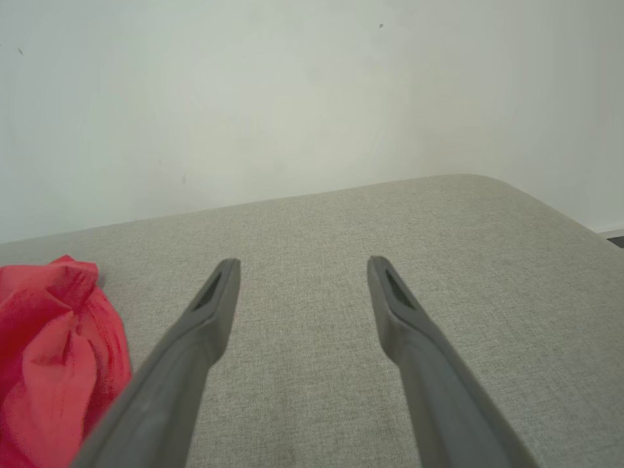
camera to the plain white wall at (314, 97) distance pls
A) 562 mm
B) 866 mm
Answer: A
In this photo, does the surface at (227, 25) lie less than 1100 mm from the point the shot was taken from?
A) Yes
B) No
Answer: A
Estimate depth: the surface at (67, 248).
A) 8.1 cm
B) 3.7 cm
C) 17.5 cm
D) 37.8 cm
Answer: D
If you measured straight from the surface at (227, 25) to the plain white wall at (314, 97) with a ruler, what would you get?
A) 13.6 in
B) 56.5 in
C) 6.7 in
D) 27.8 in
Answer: C
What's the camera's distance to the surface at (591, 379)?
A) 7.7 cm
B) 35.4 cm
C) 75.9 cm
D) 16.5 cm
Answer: D
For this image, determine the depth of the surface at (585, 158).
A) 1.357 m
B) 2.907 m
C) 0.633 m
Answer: C
